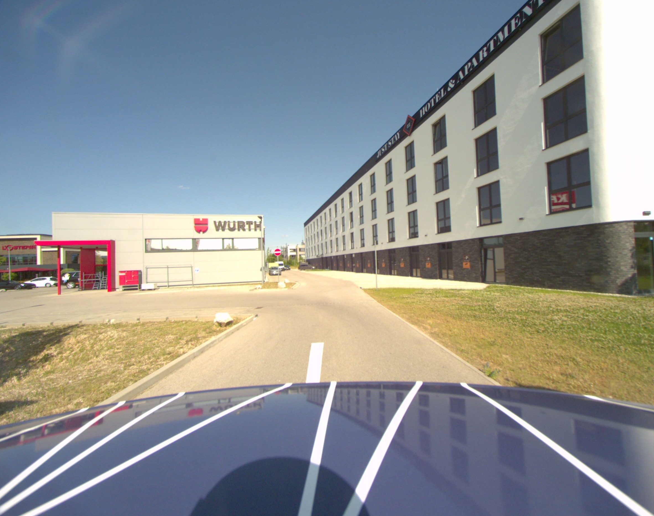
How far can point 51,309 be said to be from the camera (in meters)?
14.5

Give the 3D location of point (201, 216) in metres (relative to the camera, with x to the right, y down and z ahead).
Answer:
(-11.63, -3.83, 23.74)

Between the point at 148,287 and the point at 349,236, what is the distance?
26810 millimetres

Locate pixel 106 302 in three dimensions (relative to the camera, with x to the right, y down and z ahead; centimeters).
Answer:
(-1387, 277, 1635)

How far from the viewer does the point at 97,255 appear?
2560 centimetres

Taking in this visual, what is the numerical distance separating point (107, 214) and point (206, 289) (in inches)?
431

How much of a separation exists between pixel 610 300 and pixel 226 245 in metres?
25.3

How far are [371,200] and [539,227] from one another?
68.4 feet

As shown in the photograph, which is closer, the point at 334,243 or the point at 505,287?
the point at 505,287

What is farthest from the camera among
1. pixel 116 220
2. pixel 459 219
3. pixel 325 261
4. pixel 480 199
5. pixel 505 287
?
pixel 325 261

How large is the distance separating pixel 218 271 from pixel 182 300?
873 centimetres

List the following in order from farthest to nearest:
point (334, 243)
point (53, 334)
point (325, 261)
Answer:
point (325, 261) → point (334, 243) → point (53, 334)

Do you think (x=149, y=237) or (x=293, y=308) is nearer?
(x=293, y=308)

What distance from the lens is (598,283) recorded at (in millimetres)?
10091

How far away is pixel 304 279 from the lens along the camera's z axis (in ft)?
94.0

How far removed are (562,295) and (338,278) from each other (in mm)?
18330

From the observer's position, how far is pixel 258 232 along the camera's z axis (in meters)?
24.9

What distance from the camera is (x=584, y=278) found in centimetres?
1053

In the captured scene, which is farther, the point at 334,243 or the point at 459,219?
the point at 334,243

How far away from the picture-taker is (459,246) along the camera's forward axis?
57.1 ft

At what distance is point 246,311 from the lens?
37.4 feet

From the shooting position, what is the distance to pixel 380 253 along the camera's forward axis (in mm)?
29655

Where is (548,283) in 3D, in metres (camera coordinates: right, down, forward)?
(10.70, 1.23, 11.94)
